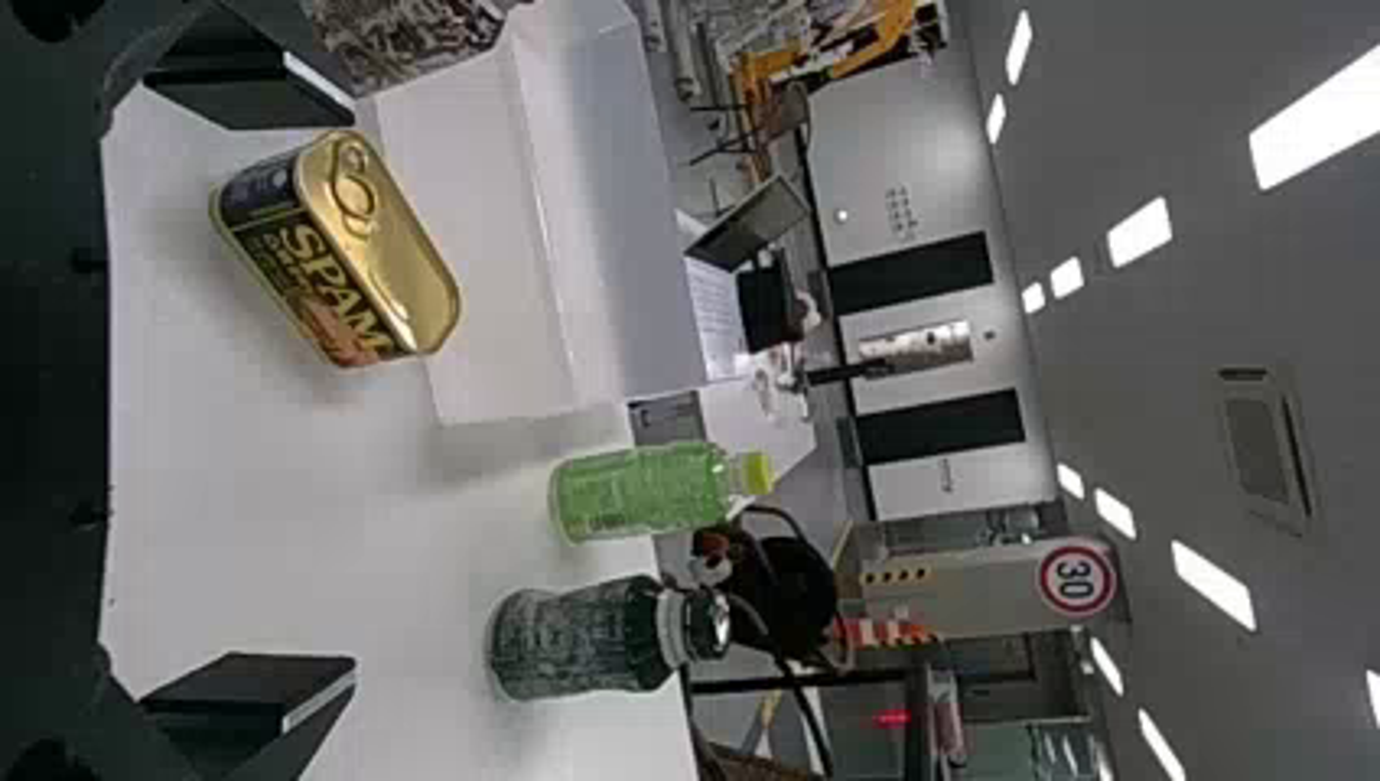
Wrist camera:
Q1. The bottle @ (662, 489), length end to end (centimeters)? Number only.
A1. 16.0

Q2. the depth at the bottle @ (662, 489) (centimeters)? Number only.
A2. 48.6

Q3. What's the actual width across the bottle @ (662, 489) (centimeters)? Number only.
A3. 6.2

